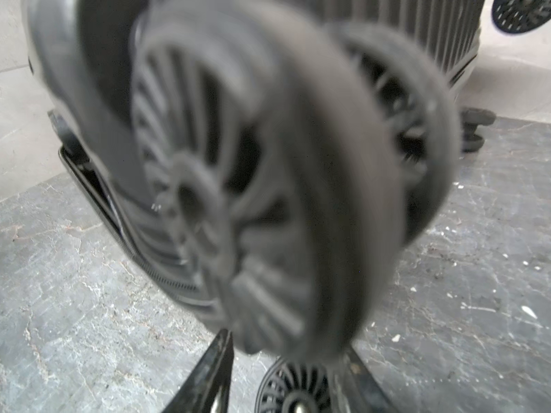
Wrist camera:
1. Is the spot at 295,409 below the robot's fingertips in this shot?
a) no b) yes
b
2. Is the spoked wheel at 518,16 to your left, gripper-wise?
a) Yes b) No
b
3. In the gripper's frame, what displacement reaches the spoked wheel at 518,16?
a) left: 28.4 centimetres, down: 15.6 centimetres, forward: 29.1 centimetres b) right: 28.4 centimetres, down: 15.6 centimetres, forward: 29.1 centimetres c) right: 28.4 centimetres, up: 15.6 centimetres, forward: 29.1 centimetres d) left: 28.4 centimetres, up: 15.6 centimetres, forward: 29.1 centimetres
c
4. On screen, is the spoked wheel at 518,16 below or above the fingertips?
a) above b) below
a
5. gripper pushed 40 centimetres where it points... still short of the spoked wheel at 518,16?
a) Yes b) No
b
